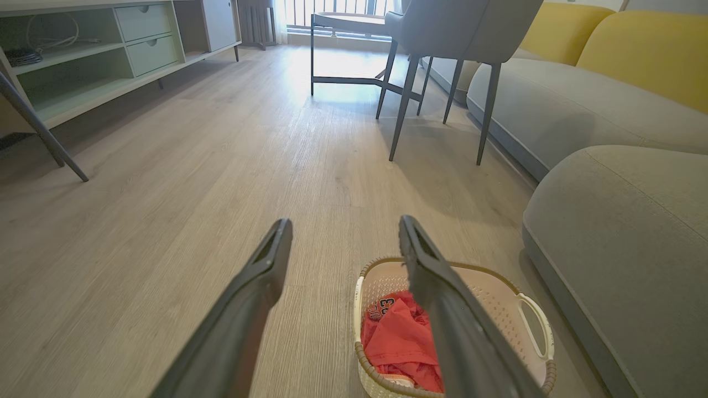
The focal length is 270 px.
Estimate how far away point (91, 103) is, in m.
1.069
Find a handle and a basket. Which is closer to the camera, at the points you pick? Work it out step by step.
Handle: at (546, 355), depth ~ 39.4 cm
Basket: at (382, 281), depth ~ 54.5 cm
Comparison: 39.4 < 54.5
Closer to the camera: handle
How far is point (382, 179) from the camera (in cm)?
105.4
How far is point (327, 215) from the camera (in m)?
0.871
